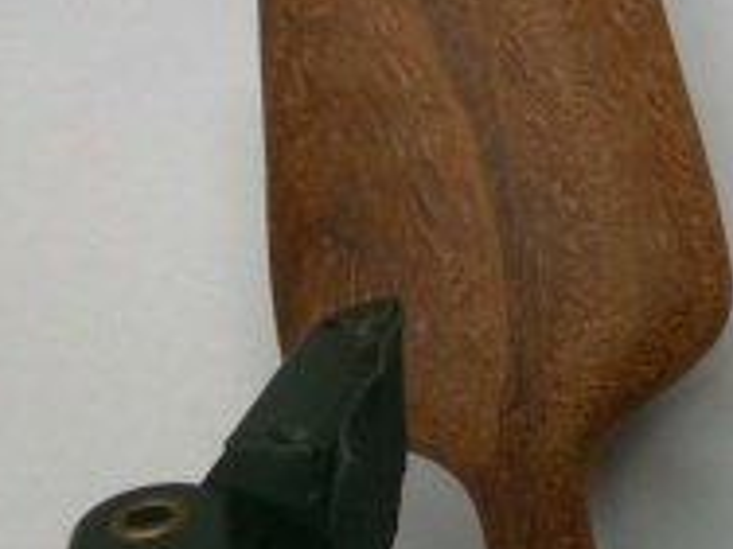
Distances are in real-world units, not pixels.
### Between the spot at (x=391, y=161) and the spot at (x=543, y=480), what's the distance?
62 mm

### depth check: the spot at (x=543, y=480) beyond the spot at (x=25, y=290)? (yes/no)
no

### What's farther from the viewpoint: the spot at (x=586, y=270) or the spot at (x=372, y=21)?
the spot at (x=372, y=21)

